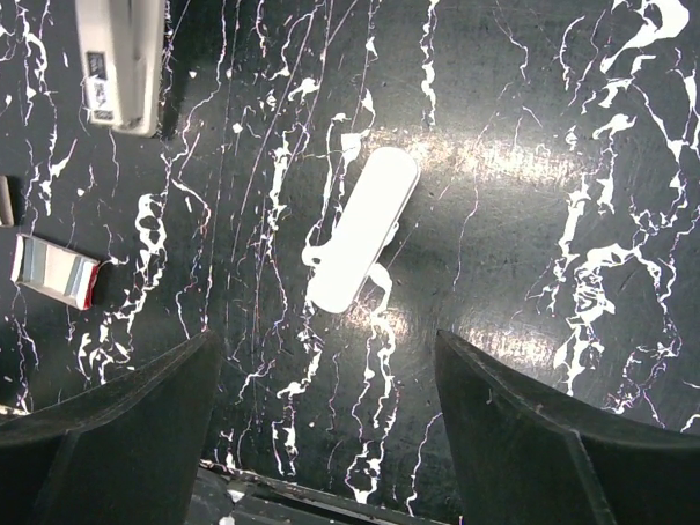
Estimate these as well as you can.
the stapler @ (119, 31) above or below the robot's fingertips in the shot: above
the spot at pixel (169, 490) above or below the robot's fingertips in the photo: below
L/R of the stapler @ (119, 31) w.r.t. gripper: left
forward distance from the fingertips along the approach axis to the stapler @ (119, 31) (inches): 8.0
